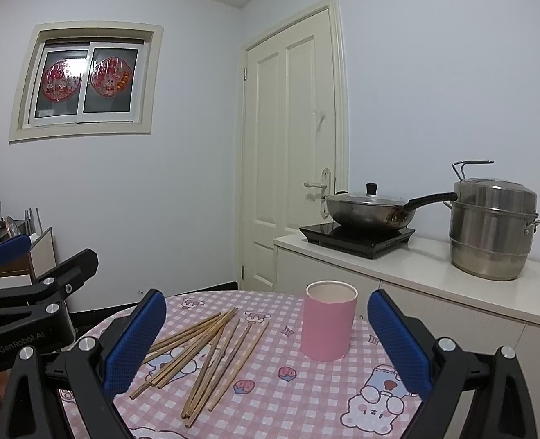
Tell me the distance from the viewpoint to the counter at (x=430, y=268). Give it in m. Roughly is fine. 0.55 meters
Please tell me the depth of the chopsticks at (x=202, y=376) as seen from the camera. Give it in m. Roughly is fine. 0.30 meters
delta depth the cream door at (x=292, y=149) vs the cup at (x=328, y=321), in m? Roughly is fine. 1.10 meters
